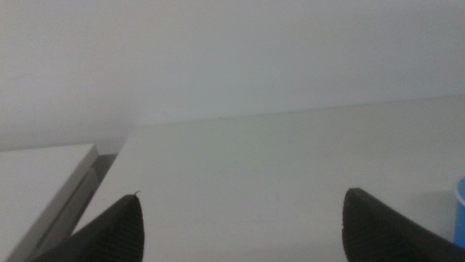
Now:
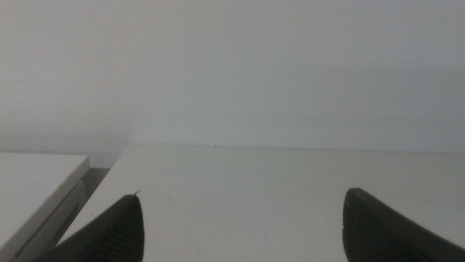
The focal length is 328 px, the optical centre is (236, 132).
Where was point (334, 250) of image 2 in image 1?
hidden
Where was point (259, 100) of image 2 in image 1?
[257, 66]
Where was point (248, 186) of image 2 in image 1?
[256, 154]
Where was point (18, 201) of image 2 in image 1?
[32, 195]
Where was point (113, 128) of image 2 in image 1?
[115, 113]
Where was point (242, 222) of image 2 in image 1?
[253, 189]
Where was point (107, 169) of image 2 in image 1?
[115, 154]
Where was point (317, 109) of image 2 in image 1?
[318, 67]
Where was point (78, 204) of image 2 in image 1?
[91, 192]
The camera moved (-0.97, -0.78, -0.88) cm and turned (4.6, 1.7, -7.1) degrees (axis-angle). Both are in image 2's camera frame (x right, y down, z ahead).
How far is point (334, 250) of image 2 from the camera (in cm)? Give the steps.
Match in image 1: hidden, so can't triangulate
Depth by eye ≈ 39.8 cm
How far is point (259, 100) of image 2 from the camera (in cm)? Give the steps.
Match in image 1: (257, 66)
Lens distortion: small
Corrected for the turn = (257, 66) rotated by (-4.6, -1.7, 7.1) degrees = (253, 95)
Disparity in x = 253 - 259 = -6 px, too small to triangulate
Depth by eye ≈ 62.1 cm
